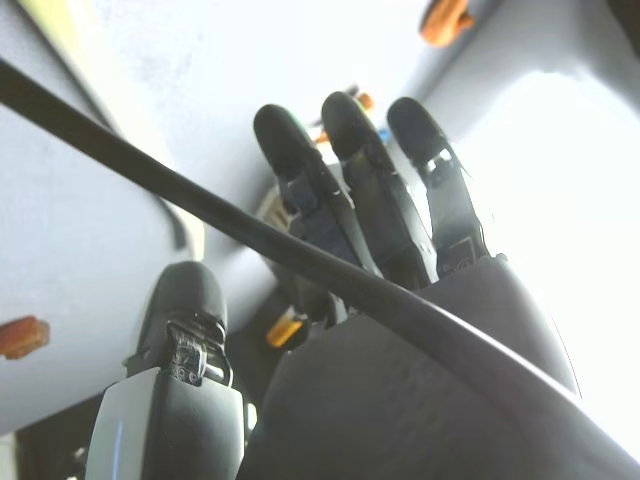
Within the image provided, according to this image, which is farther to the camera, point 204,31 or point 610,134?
point 610,134

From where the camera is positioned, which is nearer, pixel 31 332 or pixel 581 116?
pixel 31 332

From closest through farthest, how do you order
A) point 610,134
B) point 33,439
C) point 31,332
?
point 31,332, point 610,134, point 33,439

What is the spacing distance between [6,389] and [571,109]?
800mm

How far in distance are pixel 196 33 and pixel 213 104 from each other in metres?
0.057

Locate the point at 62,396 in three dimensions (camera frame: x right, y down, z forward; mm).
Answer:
(-474, 253, 544)

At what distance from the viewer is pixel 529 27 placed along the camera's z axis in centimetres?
37.5

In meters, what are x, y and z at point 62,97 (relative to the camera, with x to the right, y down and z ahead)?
(-0.161, -0.088, 0.184)

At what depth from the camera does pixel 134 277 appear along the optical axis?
0.383 m

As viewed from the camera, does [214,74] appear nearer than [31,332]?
Yes

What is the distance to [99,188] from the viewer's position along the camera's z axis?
0.825ft

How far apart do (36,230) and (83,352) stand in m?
0.298

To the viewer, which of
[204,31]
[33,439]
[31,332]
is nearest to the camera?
[204,31]

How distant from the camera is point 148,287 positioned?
0.420 meters

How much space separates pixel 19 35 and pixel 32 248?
0.177 metres

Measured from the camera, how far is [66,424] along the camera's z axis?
60.5cm

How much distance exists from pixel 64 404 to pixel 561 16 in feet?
3.145

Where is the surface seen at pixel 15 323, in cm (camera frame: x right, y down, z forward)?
(-31.9, 7.3, 31.1)

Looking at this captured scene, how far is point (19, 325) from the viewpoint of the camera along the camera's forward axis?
312 millimetres

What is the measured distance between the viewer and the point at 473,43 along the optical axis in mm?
409

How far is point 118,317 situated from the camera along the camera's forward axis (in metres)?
0.439

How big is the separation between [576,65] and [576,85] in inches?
0.85

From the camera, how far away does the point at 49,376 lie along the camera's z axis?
45.2cm
